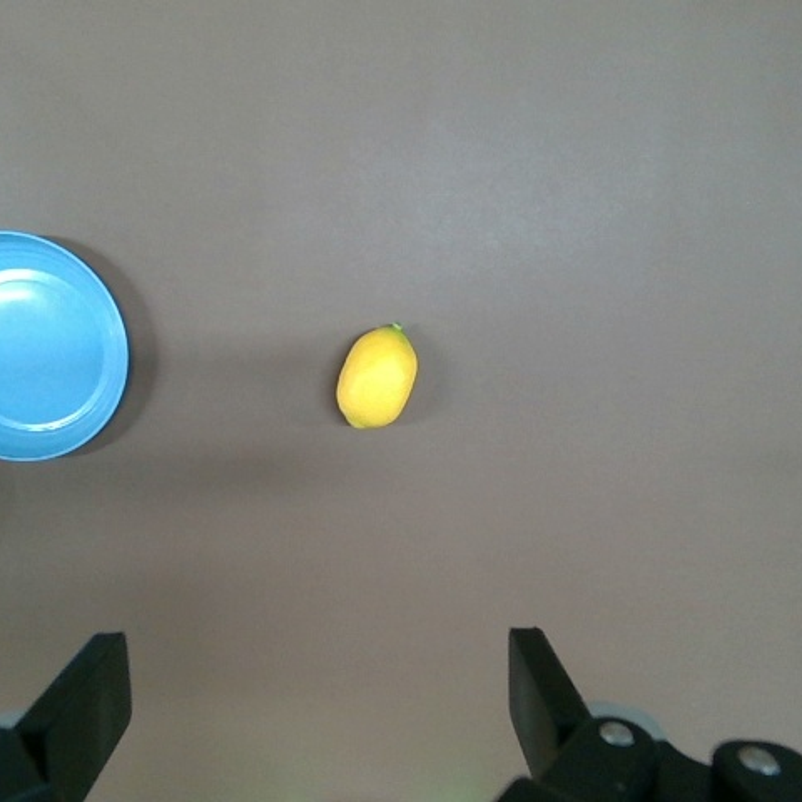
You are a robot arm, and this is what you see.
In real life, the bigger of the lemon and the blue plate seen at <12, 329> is the blue plate.
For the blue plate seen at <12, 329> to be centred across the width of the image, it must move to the right.
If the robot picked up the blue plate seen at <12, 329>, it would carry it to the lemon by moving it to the right in the frame.
